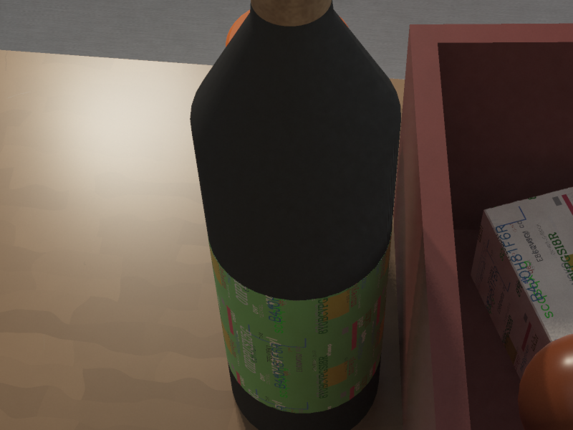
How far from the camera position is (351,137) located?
40.9cm

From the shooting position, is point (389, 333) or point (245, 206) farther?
point (389, 333)

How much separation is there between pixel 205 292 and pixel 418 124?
209 mm

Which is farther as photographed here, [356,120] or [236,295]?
[236,295]

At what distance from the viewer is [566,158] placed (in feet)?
2.038

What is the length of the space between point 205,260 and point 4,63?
0.790ft

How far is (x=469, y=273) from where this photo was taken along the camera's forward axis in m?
0.661

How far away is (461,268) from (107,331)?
225 mm

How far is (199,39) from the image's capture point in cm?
205.7

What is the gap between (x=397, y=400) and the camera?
0.614m

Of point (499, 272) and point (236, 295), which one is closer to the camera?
point (236, 295)

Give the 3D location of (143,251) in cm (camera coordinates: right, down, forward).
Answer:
(-9.3, 2.3, 68.3)

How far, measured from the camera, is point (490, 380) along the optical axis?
2.023ft

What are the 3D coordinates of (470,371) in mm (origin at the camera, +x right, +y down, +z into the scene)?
(109, 92, 620)

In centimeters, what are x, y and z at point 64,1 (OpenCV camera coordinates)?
(-44.9, -43.2, 213.4)

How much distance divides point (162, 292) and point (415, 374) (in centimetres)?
20.7

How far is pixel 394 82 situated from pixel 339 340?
30.3cm

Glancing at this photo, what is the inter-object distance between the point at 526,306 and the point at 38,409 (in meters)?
0.287

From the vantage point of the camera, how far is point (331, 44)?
0.393 m

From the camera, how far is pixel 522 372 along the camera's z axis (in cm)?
60.9

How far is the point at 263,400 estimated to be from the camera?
0.569 m

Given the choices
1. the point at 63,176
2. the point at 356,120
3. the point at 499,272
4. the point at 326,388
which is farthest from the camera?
the point at 63,176

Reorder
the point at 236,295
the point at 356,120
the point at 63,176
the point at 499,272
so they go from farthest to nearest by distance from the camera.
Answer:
the point at 63,176, the point at 499,272, the point at 236,295, the point at 356,120
